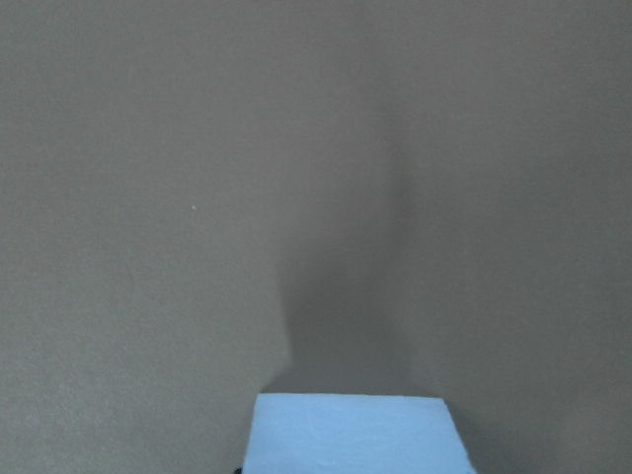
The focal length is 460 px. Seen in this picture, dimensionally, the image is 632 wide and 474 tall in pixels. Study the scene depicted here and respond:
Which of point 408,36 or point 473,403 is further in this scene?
point 473,403

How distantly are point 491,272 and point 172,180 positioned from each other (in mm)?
104

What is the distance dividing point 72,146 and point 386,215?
0.10 metres

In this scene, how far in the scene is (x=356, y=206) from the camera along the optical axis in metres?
0.14

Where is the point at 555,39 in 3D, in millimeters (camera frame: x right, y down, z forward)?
(68, -56, 129)

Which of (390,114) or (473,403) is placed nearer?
(390,114)

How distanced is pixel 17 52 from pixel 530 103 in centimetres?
15.0

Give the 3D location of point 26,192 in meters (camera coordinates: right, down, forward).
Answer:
(-0.090, -0.015, 0.142)

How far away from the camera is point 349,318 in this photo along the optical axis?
0.15 metres

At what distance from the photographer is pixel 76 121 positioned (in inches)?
5.37

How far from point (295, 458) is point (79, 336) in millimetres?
84

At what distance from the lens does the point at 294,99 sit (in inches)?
5.27

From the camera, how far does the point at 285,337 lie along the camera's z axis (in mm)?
152

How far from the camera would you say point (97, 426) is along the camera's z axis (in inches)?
6.33

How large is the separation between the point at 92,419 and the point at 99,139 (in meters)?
0.10

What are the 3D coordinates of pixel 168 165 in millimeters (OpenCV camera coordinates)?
(-45, -22, 139)

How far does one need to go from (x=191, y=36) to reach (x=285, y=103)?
1.28 inches

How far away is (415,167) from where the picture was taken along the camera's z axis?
0.14m

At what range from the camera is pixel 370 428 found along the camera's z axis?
136 mm

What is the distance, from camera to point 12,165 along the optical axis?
0.14 meters
